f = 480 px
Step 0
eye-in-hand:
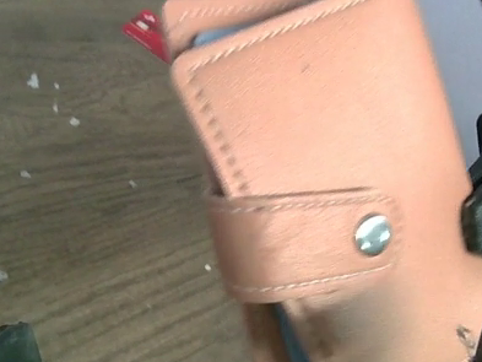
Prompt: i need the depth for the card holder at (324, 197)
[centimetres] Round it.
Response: 11

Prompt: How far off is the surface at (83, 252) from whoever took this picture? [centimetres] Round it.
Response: 32

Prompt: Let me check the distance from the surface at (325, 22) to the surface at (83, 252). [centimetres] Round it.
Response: 26

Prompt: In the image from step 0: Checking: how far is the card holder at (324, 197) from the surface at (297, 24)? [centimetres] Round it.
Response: 4

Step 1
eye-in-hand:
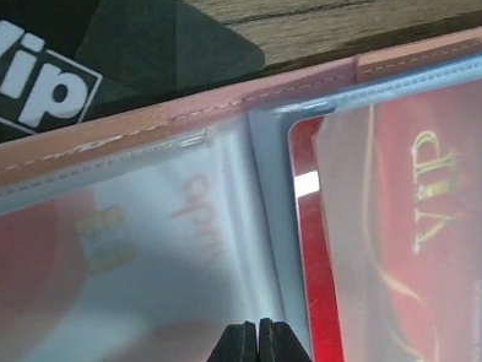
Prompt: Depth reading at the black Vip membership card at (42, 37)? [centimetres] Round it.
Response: 8

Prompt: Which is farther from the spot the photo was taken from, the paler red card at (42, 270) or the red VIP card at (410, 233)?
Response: red VIP card

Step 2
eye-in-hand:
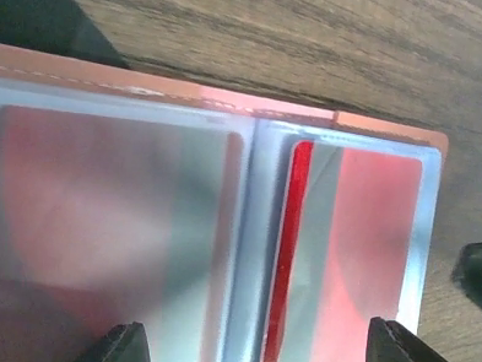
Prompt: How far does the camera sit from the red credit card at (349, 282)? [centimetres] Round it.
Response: 13

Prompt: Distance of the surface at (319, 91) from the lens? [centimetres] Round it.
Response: 13

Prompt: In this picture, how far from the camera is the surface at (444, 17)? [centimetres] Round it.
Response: 16

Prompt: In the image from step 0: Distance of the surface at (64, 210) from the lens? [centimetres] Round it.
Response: 33

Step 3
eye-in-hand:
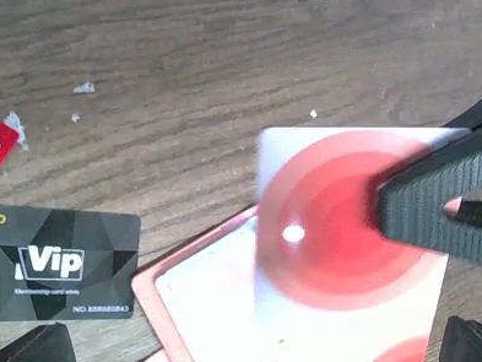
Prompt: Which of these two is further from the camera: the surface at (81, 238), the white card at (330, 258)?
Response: surface at (81, 238)

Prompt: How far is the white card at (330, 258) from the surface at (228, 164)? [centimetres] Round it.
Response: 16

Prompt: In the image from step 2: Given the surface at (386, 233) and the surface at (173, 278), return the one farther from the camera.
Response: surface at (386, 233)

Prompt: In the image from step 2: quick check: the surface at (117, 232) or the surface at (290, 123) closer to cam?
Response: surface at (117, 232)

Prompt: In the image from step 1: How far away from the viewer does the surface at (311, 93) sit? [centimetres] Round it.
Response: 10

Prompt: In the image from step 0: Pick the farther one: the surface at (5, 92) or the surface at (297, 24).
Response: surface at (5, 92)

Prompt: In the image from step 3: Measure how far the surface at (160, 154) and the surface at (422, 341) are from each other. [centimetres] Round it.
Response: 17

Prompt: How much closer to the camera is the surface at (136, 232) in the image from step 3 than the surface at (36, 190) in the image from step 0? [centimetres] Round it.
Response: 7

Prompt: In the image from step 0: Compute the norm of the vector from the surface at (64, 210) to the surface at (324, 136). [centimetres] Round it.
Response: 26

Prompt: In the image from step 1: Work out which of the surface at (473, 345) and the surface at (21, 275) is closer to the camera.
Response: surface at (21, 275)

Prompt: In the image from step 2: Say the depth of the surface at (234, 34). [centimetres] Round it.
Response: 11

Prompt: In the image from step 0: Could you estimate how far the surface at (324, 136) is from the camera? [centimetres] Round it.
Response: 11

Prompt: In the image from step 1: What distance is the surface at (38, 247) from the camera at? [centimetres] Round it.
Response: 9

